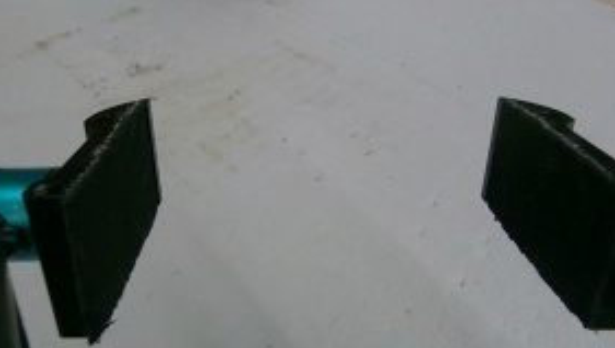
1. Given the point at x=88, y=158 and the point at x=230, y=300, return the one farther from the camera.
(A) the point at x=230, y=300
(B) the point at x=88, y=158
A
2. Which one is more in the foreground, the point at x=93, y=9 or the point at x=224, y=147?
(A) the point at x=224, y=147
(B) the point at x=93, y=9
A
3. I want the one farther from the camera, the point at x=141, y=77 or the point at x=230, y=257.
(A) the point at x=141, y=77
(B) the point at x=230, y=257
A
4. Please give distance of the point at x=230, y=300 from the point at x=88, y=158.
(A) 5.6 cm
(B) 2.6 cm
(C) 12.1 cm
C
5. How far would I have to move to get from the point at x=141, y=77 to the point at x=416, y=327 in a straight line?
(A) 20.7 cm
(B) 41.3 cm
(C) 10.3 cm
(D) 82.6 cm
A
6. Estimate the real-world distance between the point at x=230, y=257 and the point at x=224, y=147.
(A) 6.7 cm
(B) 3.6 cm
A
7. Camera distance of the point at x=416, y=327?
(A) 8.6 cm
(B) 18.7 cm
B
